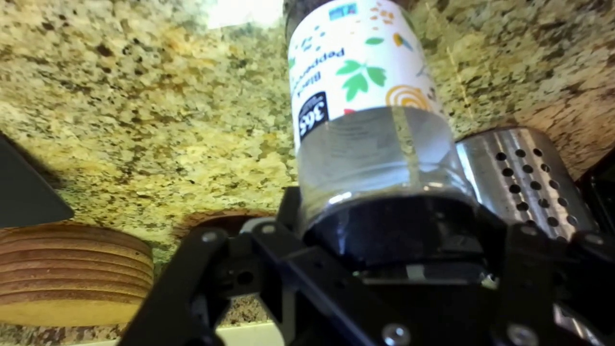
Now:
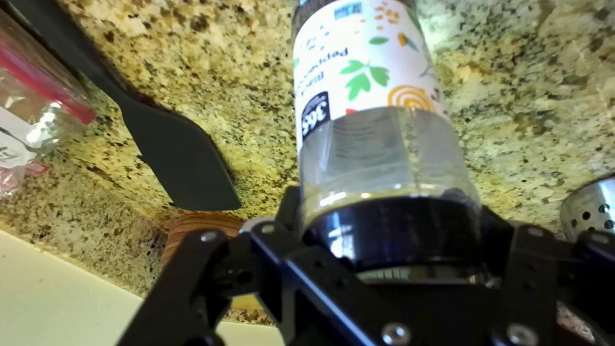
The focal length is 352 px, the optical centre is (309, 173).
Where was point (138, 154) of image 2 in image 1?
out of view
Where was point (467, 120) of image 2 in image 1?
hidden
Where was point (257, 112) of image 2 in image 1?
[59, 93]
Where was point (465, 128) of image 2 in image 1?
hidden
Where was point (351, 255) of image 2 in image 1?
moved
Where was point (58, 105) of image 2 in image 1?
out of view
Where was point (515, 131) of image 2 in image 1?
hidden
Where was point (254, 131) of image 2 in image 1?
[65, 118]
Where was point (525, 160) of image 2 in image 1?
hidden
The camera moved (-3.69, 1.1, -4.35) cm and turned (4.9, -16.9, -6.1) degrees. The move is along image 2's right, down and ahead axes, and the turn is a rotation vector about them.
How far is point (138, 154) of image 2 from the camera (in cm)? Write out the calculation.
Same point in image 1: out of view, so can't triangulate
Depth by eye ≈ 40.6 cm
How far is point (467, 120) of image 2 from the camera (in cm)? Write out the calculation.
Same point in image 1: hidden, so can't triangulate
Depth by eye ≈ 28.4 cm
